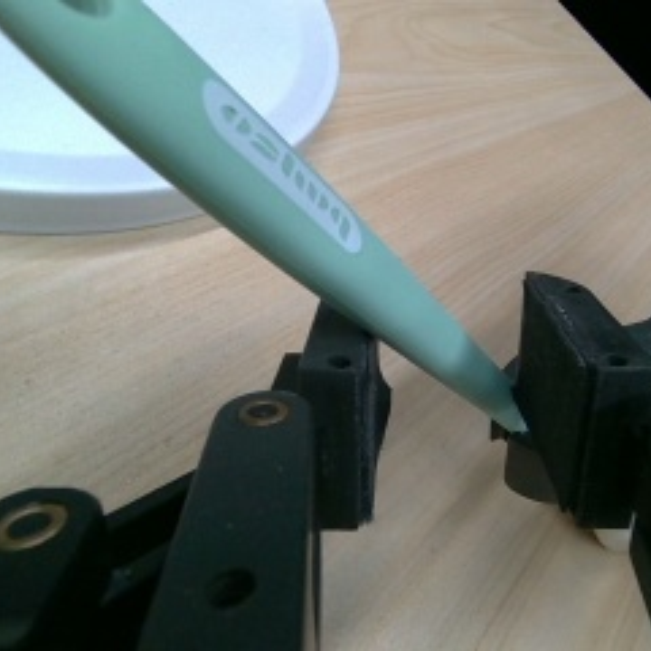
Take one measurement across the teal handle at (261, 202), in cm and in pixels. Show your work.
Physical size ≈ 1.1 cm
Opposite edges: (235, 231), (302, 160)
Size in pixels = √((302 − 235)² + (231 − 160)²) = 98 px
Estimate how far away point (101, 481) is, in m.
0.106
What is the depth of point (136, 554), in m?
0.064
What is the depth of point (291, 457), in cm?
6.4
